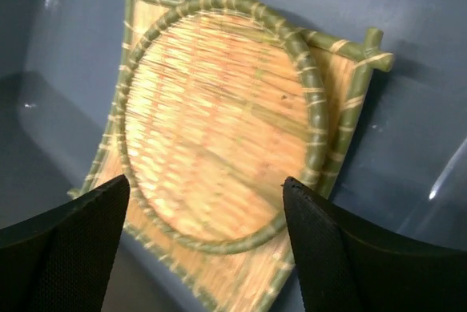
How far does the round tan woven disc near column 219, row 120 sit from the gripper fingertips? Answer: Approximately 89mm.
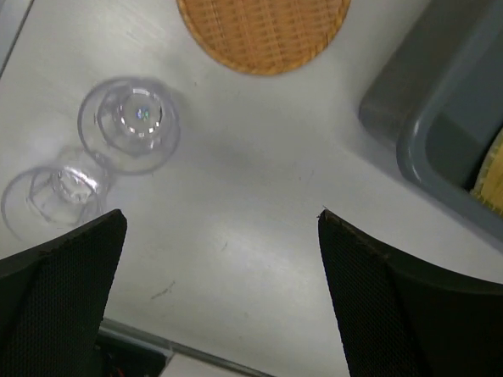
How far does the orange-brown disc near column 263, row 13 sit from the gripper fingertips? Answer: Approximately 262mm.
